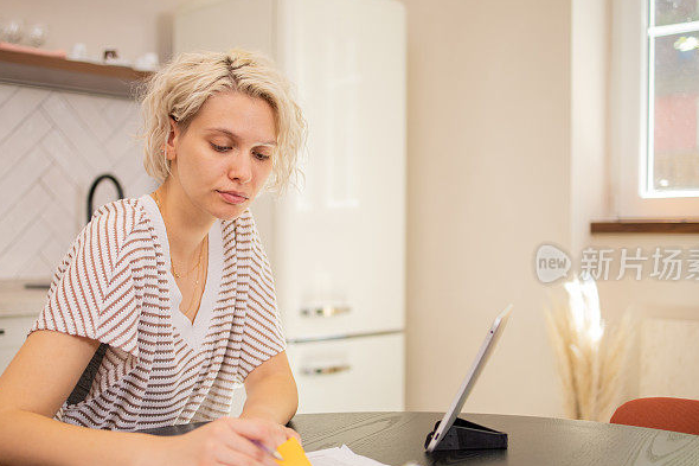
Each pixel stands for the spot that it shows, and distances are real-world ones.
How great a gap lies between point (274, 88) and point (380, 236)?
1.69 meters

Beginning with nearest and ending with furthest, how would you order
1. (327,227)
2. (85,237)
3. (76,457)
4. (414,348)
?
(76,457)
(85,237)
(327,227)
(414,348)

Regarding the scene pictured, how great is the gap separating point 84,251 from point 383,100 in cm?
195

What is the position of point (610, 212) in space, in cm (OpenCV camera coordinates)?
(93, -7, 297)

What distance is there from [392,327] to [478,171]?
67cm

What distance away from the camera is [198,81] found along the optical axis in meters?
1.33

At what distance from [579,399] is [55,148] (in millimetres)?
2024

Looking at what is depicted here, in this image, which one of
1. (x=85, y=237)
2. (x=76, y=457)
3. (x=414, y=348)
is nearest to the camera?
(x=76, y=457)

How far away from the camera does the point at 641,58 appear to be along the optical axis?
289 centimetres

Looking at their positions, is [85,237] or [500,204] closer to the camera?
[85,237]

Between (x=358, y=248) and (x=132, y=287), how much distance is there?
173 cm

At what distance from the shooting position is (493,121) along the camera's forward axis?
3.08 meters

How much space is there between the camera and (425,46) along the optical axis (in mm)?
3324

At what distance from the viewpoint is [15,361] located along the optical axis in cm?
114

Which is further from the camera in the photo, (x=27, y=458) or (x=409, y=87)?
(x=409, y=87)

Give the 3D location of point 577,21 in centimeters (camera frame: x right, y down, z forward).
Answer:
(77, -72, 285)

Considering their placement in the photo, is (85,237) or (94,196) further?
(94,196)

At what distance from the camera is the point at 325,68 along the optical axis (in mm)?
2860

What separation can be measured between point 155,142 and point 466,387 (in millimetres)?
712

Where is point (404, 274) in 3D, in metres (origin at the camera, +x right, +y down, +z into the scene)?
(0.21, 0.16, 3.22)

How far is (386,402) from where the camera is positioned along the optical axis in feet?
10.1

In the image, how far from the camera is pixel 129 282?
126 centimetres

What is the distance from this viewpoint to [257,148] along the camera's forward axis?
1374 millimetres
